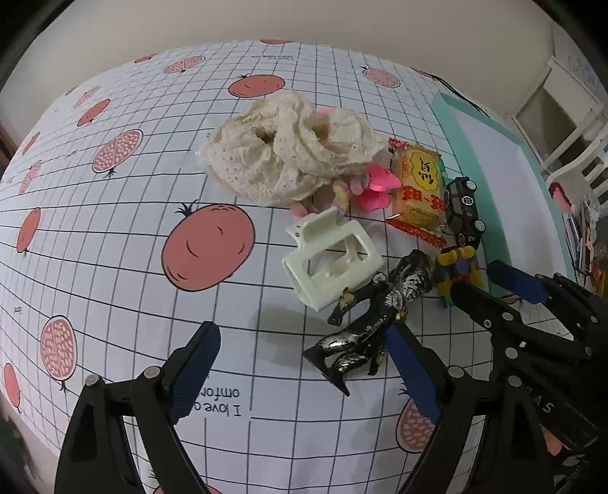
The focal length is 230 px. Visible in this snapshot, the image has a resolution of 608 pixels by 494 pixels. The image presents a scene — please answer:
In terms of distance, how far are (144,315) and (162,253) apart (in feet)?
0.163

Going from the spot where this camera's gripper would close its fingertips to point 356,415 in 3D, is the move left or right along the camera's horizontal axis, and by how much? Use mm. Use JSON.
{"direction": "right", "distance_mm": 38}

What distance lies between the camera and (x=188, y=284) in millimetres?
152

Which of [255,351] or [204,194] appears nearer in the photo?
[255,351]

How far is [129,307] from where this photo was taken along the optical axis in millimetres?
140

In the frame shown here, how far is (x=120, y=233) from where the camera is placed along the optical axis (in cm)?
15.8

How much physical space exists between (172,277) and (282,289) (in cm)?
8.3

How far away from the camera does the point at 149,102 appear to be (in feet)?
0.723

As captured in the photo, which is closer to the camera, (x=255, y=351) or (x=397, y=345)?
(x=397, y=345)

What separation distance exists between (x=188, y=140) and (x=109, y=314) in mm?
181

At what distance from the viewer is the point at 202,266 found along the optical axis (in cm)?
15.8

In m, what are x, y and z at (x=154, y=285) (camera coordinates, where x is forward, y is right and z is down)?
(0.149, -0.111, 0.022)

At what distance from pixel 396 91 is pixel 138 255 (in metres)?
0.397

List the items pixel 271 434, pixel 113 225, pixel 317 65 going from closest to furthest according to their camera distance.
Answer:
pixel 271 434, pixel 113 225, pixel 317 65

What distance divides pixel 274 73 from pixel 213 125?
0.139 m

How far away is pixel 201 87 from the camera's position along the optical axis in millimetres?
233

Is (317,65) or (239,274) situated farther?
(317,65)

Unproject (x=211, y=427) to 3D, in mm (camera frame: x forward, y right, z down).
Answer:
(118, -62, 117)

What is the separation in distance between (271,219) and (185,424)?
167 mm

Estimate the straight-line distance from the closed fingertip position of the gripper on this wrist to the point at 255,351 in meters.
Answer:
0.042

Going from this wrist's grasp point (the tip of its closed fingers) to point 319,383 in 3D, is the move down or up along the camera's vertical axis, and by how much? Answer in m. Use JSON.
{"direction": "down", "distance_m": 0.049}

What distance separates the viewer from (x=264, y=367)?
13.8cm

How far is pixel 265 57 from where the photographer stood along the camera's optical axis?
0.897 feet

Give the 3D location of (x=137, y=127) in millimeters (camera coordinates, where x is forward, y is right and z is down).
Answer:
(202, -206, -162)

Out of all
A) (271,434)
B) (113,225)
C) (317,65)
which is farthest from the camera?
(317,65)

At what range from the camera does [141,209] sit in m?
0.168

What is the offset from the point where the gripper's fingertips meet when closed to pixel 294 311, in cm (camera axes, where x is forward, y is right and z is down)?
(2.2, -0.5, 0.2)
